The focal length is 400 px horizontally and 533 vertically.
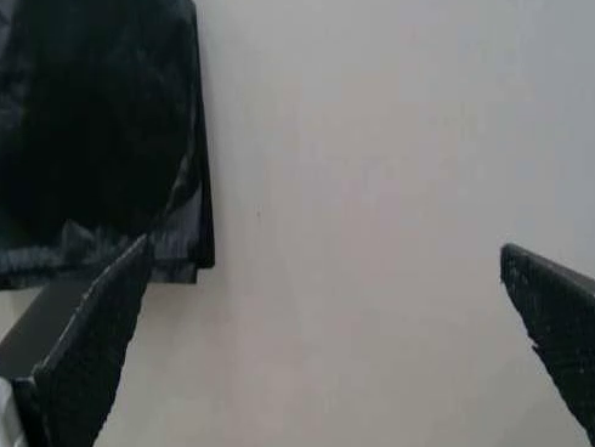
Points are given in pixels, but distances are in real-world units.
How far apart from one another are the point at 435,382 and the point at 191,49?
0.510 meters

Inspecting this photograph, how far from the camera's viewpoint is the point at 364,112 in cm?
53.4

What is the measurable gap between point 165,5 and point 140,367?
15.10 inches

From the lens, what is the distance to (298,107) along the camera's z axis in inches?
20.73

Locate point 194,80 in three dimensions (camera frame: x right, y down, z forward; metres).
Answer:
(-0.122, -0.126, 0.465)

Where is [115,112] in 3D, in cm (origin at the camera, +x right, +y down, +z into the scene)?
(-21.3, -9.7, 45.4)

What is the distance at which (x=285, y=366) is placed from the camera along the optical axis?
60.0 cm

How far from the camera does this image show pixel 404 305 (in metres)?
0.595

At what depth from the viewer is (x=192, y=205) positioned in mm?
481

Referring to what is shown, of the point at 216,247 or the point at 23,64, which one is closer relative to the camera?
the point at 23,64

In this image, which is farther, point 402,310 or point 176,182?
point 402,310

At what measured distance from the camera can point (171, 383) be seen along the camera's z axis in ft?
1.937

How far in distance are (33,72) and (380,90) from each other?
1.381 feet

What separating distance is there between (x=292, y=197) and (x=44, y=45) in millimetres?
325

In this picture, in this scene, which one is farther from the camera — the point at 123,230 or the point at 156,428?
the point at 156,428

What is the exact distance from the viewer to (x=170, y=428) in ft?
1.987

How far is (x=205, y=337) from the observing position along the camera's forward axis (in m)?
0.580

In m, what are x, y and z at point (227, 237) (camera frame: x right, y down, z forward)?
(-0.099, 0.015, 0.553)

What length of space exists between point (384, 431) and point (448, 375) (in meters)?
0.122

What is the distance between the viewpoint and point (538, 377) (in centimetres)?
63.6

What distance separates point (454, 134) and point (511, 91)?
8.3 centimetres
